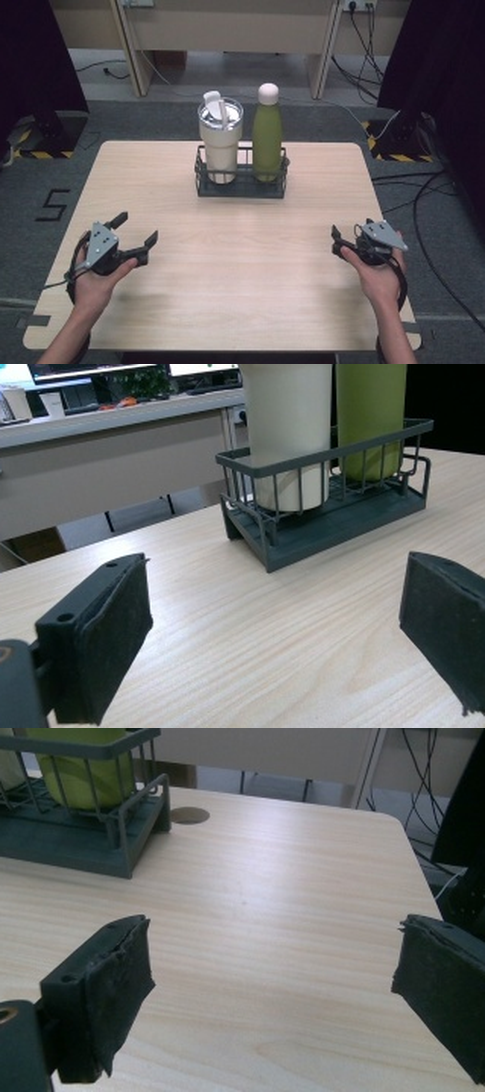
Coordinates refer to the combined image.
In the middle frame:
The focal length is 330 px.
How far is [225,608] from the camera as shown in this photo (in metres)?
0.284

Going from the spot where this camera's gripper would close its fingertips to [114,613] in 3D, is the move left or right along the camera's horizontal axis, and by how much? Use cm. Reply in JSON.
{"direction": "left", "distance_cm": 4.2}

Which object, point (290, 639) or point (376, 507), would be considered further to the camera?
point (376, 507)

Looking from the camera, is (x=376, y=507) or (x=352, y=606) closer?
(x=352, y=606)

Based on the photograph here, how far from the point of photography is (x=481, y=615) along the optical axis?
66 millimetres

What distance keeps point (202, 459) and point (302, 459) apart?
4.728 ft

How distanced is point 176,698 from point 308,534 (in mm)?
210

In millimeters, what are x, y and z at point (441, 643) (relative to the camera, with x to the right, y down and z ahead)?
(49, 24, 79)

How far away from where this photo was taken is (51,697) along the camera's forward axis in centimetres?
6.5

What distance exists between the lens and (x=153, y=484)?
1580 mm

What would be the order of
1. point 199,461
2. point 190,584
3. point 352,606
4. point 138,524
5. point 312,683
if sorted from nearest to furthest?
point 312,683 → point 352,606 → point 190,584 → point 199,461 → point 138,524

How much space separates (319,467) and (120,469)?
135.4 centimetres

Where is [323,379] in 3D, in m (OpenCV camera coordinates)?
(0.070, -0.142, 0.279)

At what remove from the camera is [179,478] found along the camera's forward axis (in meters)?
1.634

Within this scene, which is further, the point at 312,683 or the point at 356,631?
the point at 356,631

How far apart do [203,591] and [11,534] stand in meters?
1.457

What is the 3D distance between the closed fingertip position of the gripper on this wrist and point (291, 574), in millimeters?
208

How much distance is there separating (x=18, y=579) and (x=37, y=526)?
123.8cm

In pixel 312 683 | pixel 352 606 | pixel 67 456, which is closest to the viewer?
pixel 312 683

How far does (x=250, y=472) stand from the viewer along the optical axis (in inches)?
11.32

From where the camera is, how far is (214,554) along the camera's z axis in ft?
1.233

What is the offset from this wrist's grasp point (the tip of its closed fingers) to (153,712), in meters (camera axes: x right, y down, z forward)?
(-0.067, 0.095, 0.090)

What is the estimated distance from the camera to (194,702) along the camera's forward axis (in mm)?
205

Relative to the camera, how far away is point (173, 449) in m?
1.569

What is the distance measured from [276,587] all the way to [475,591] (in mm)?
234

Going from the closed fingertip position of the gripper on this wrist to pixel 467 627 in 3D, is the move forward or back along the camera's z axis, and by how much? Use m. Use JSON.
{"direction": "back", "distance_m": 0.043}

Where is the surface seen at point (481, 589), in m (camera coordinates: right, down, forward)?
(0.054, 0.010, 0.072)
